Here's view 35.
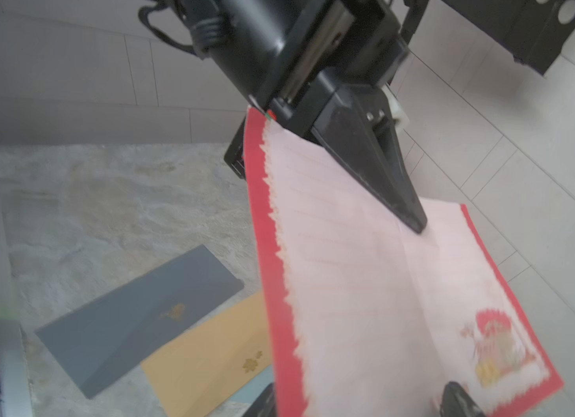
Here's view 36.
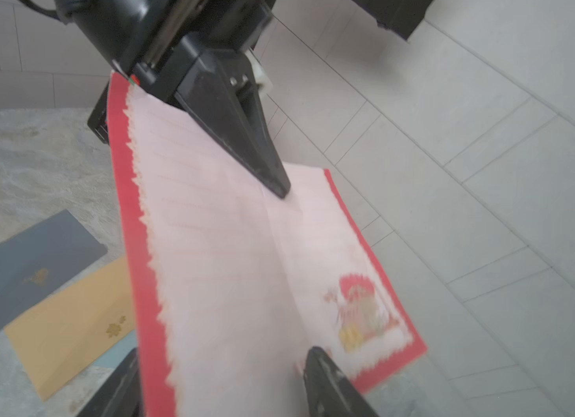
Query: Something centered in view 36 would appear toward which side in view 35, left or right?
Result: right
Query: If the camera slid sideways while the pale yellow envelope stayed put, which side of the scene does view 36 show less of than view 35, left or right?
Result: left
